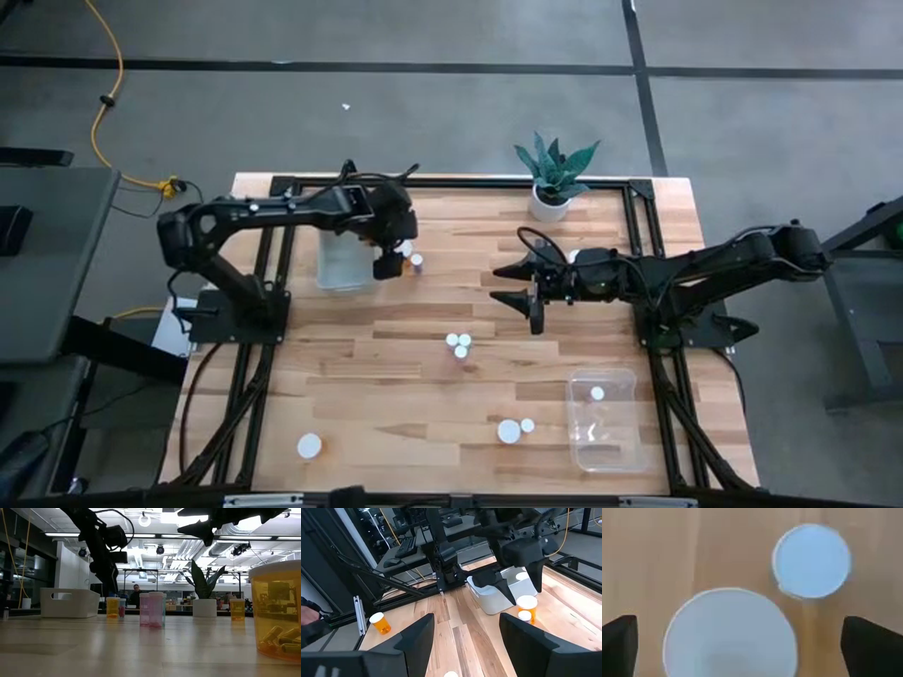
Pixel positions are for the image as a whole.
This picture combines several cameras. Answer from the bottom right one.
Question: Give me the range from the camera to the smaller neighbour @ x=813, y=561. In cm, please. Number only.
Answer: 13.0

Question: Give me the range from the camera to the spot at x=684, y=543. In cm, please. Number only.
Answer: 19.1

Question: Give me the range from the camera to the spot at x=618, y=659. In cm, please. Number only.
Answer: 8.7

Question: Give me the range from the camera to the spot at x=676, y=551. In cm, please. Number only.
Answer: 19.1

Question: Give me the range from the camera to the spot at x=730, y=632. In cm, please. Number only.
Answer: 12.4

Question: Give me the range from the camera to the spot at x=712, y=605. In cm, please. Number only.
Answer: 12.4

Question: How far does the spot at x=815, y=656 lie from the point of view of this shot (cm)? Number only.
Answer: 19.2

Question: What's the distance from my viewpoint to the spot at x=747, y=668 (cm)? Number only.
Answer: 12.3

